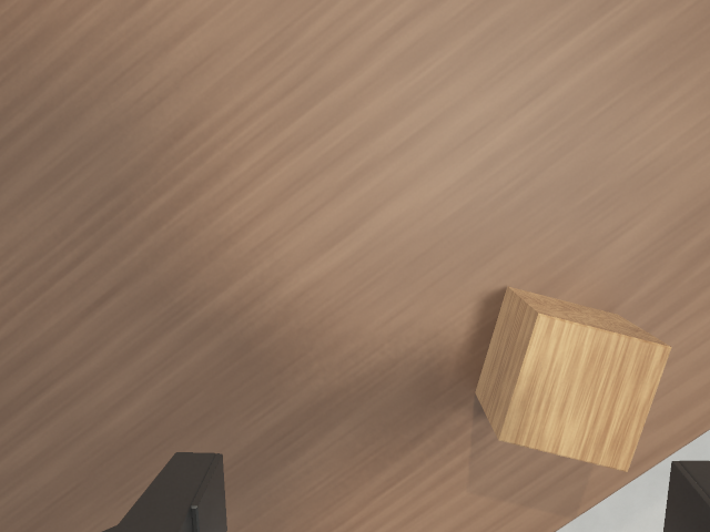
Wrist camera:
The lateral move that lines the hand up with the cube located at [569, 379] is 0.04 m to the right.
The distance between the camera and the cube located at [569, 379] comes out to 0.19 m.
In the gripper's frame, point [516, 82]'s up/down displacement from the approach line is 0.07 m up.
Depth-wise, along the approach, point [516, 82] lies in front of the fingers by 0.13 m.
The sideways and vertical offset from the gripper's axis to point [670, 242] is 0.09 m to the right and 0.02 m up.
